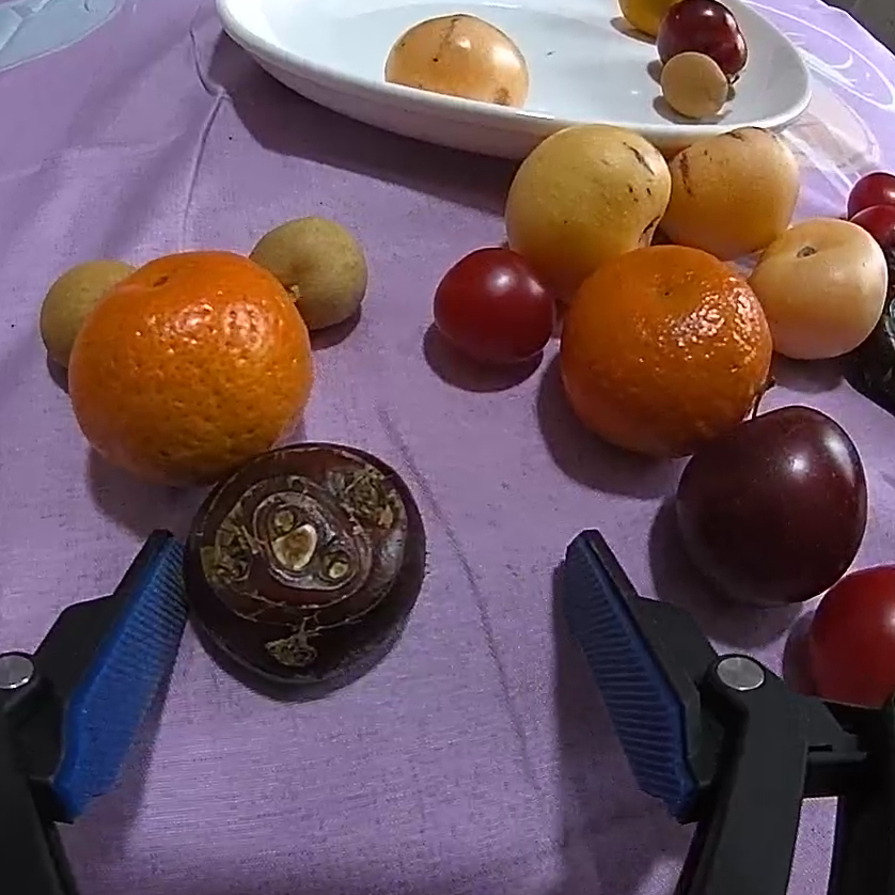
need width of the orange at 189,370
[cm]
4.6
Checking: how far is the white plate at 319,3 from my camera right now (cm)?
27.7
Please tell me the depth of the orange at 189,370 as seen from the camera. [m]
0.107
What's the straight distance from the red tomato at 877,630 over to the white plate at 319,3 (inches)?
12.5
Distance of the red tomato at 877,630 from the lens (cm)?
9.0
